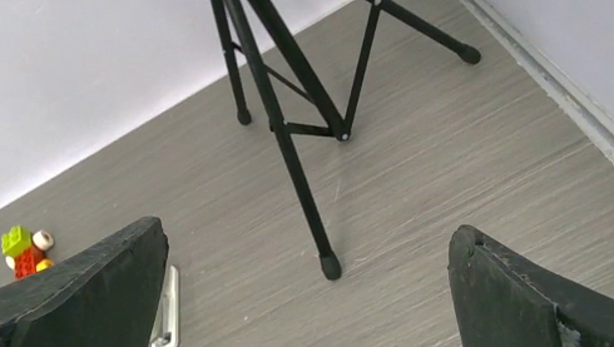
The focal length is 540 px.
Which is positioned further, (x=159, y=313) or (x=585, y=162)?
(x=159, y=313)

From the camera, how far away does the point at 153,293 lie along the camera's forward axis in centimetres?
14.0

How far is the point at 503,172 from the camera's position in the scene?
0.511 m

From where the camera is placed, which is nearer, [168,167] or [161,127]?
[168,167]

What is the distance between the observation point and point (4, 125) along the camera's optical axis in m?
0.823

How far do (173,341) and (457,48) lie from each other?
42.8cm

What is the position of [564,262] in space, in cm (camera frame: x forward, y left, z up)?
(43.6, -21.0, -7.2)

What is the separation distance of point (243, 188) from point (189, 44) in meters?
0.272

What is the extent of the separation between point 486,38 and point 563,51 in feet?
0.366

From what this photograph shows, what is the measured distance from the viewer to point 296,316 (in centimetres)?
52.1

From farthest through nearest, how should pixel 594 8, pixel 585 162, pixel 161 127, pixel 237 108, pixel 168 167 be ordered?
pixel 161 127 → pixel 168 167 → pixel 237 108 → pixel 585 162 → pixel 594 8

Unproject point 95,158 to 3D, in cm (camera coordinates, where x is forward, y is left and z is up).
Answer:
(85.4, 33.1, 2.4)

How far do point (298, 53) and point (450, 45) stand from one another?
160 millimetres

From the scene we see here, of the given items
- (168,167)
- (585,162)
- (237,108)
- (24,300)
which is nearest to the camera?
(24,300)

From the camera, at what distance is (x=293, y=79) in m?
0.740

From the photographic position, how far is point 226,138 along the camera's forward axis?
2.404ft

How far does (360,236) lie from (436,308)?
112 mm

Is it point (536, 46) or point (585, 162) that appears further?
point (536, 46)

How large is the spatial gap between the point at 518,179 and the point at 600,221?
81mm

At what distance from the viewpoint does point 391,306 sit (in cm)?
48.3

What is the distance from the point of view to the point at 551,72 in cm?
55.7

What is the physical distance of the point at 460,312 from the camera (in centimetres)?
13.6

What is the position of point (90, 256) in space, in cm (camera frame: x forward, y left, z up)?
(11.4, 4.5, -1.7)
